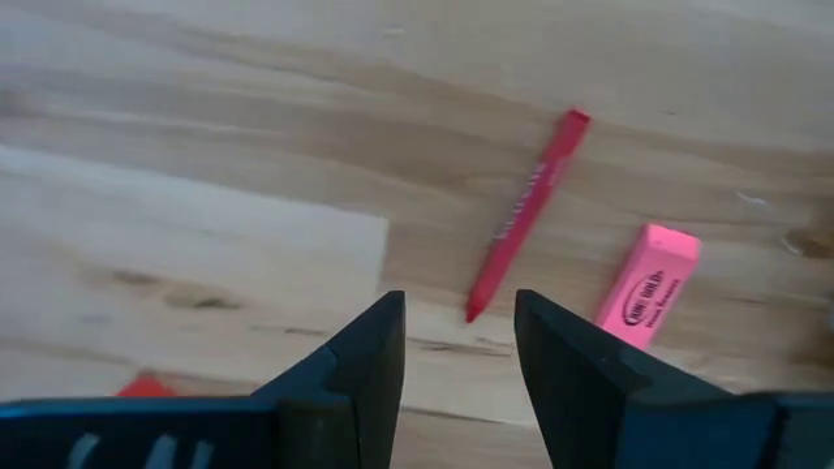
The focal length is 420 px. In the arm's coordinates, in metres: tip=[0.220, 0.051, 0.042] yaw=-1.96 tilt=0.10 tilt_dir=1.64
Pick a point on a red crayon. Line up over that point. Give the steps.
Red crayon: pixel (527, 214)
Spot straight below the gripper: (465, 226)
Offset right in the image ≈ 0.022 m
Offset up in the image ≈ 0.006 m
Image right, in the arm's axes = (cos(yaw), sin(yaw)) = (cos(-1.96), sin(-1.96)) = (-0.379, -0.925)
Image up, in the arm's axes = (-sin(yaw), cos(yaw)) = (0.925, -0.379)
Move = offset right × image right + offset up × image up = 0.022 × (-0.379, -0.925) + 0.006 × (0.925, -0.379) = (-0.003, -0.023) m
Goal = tip + move = (0.220, 0.051) + (-0.003, -0.023) = (0.217, 0.028) m
Distance to move = √((-0.003)² + (-0.023)²) = 0.023 m
Lined up before moving (within 0.02 m)? 0.023 ≥ 0.02, so no
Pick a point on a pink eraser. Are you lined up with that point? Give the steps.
Pink eraser: pixel (648, 276)
Spot straight below the gripper: (465, 226)
Offset right in the image ≈ 0.070 m
Offset up in the image ≈ -0.019 m
Image right, in the arm's axes = (cos(yaw), sin(yaw)) = (cos(-1.96), sin(-1.96)) = (-0.379, -0.925)
Image up, in the arm's axes = (-sin(yaw), cos(yaw)) = (0.925, -0.379)
Move = offset right × image right + offset up × image up = 0.070 × (-0.379, -0.925) + (-0.019) × (0.925, -0.379) = (-0.044, -0.058) m
Goal = tip + move = (0.220, 0.051) + (-0.044, -0.058) = (0.176, -0.007) m
Distance to move = √((-0.044)² + (-0.058)²) = 0.073 m
Lined up (within 0.02 m)? 0.073 ≥ 0.02, so no
